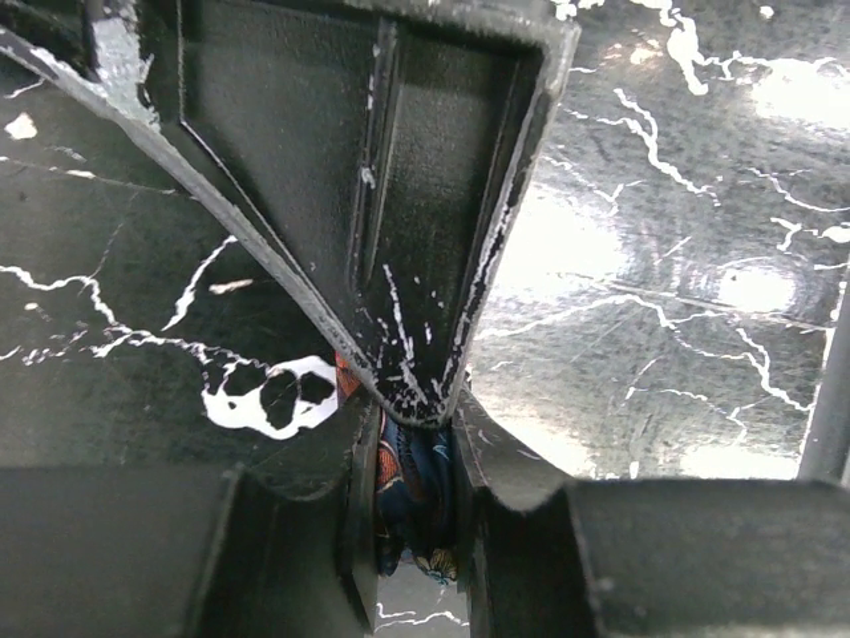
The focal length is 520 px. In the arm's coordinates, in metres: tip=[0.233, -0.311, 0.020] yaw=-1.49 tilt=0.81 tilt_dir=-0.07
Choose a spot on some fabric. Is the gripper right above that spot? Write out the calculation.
Fabric: at (415, 504)
Going straight down, the gripper lands at: (420, 391)
Gap right in the image ≈ -0.006 m
Gap up in the image ≈ -0.020 m
Image right, in the arm's axes = (cos(yaw), sin(yaw)) = (cos(-1.49), sin(-1.49)) = (0.081, -0.997)
Image up, in the arm's axes = (-sin(yaw), cos(yaw)) = (0.997, 0.081)
Move = gap right * image right + gap up * image up = -0.006 * (0.081, -0.997) + (-0.020) * (0.997, 0.081) = (-0.020, 0.004) m
Target = tip + move = (0.233, -0.311) + (-0.020, 0.004) = (0.213, -0.307) m
Distance to move = sqrt((-0.020)^2 + 0.004^2) = 0.02040 m
Lined up (within 0.02 m)? 0.02040 >= 0.02, so no
